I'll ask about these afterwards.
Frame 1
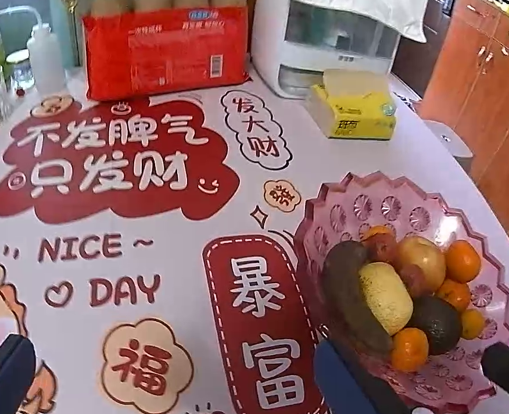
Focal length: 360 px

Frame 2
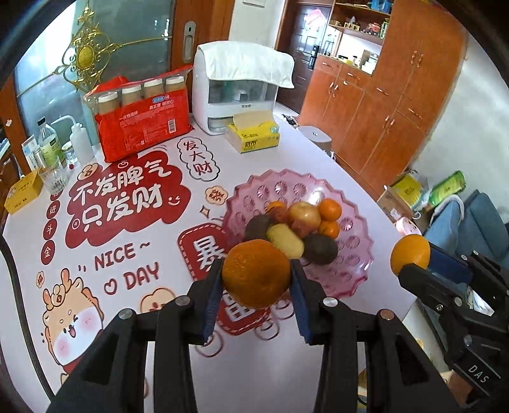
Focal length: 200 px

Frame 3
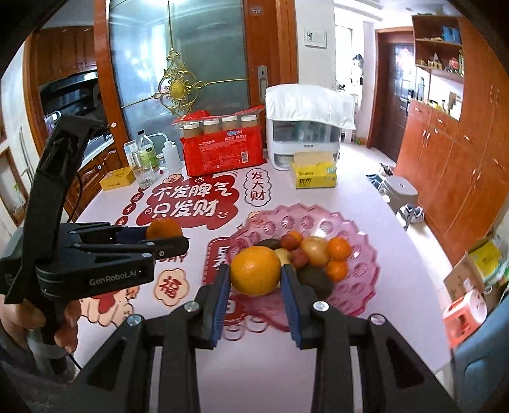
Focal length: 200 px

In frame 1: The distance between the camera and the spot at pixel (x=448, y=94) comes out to 76.2 inches.
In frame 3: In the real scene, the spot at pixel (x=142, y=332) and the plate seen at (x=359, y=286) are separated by 12.9 inches, point to point.
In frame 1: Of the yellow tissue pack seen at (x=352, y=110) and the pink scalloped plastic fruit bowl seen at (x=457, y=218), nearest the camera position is the pink scalloped plastic fruit bowl.
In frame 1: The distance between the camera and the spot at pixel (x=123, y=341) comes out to 11.2 inches.
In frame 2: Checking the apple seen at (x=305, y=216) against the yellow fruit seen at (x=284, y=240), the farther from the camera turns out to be the apple.
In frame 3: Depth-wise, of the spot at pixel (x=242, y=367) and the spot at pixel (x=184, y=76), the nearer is the spot at pixel (x=242, y=367).
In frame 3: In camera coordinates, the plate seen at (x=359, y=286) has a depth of 11.3 inches.
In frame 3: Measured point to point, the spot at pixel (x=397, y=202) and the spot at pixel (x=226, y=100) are 50.0 inches apart.
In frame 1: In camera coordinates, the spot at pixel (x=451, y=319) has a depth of 11.9 inches.
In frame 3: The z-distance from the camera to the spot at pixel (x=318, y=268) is 12.7 inches.
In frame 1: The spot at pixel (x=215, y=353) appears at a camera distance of 11.7 inches.
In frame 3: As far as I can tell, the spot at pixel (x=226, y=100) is 27.0 inches from the camera.
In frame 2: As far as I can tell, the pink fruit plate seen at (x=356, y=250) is 12.8 inches from the camera.
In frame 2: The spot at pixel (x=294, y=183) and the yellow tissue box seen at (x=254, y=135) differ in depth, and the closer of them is the spot at pixel (x=294, y=183).
